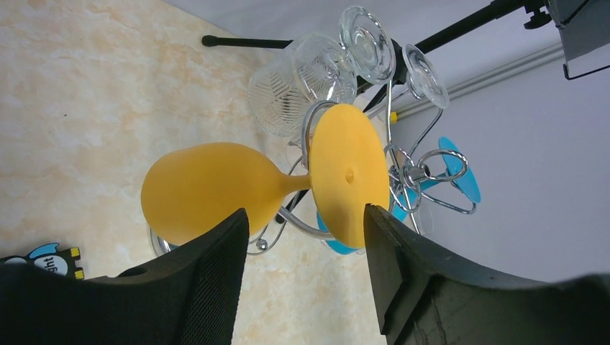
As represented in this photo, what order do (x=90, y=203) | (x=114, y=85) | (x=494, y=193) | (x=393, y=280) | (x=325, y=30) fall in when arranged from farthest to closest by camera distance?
(x=494, y=193) > (x=325, y=30) > (x=114, y=85) > (x=90, y=203) > (x=393, y=280)

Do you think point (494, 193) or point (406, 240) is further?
point (494, 193)

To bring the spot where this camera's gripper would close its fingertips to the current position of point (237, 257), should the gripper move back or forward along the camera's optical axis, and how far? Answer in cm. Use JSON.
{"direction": "back", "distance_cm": 3.2}

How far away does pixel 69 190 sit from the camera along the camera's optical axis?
352mm

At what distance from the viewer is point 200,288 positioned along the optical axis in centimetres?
7.8

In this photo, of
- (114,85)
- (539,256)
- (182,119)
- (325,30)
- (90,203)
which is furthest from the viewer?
(539,256)

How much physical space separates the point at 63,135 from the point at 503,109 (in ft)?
3.071

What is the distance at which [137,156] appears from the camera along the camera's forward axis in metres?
0.414

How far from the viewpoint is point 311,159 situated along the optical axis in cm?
13.8

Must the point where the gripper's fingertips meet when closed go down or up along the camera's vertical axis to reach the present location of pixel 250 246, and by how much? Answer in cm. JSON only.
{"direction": "down", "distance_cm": 10.2}

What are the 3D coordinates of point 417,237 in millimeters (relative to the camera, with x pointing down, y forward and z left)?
(22, 103, -36)

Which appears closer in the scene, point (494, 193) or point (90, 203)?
point (90, 203)

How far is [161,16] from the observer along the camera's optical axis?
0.489m

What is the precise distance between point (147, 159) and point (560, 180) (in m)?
0.866

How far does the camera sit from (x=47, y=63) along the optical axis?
366 mm

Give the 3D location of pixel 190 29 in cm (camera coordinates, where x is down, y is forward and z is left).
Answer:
(-24.3, 52.4, 20.2)

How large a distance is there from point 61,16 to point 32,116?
14.2 centimetres

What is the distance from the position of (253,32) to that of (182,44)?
0.152 m

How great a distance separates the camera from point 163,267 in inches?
3.05

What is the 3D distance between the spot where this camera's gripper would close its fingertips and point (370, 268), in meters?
0.037

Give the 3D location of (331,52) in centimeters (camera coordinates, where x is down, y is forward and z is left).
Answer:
(-9.0, 23.1, -1.6)

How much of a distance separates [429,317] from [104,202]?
0.410 metres

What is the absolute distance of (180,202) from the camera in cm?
20.6

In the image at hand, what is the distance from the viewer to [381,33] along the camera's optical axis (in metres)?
0.229

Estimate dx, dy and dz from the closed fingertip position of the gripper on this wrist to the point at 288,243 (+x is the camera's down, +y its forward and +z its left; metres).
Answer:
(0.109, 0.417, 0.039)

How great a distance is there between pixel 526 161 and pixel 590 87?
206 mm

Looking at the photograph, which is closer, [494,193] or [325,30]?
[325,30]
